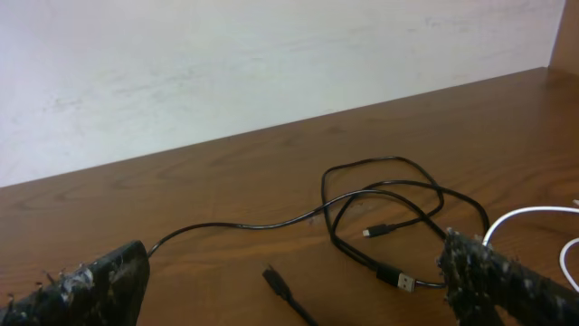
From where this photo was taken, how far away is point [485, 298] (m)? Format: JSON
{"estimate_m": 0.074}
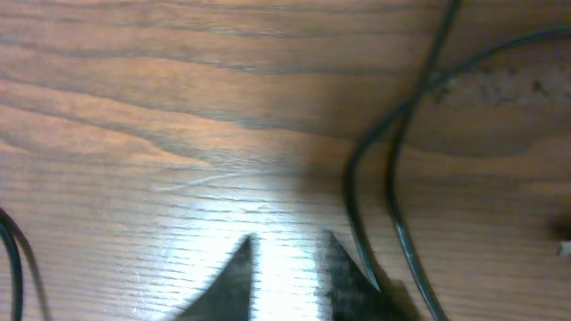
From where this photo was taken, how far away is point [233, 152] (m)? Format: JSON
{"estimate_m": 0.141}
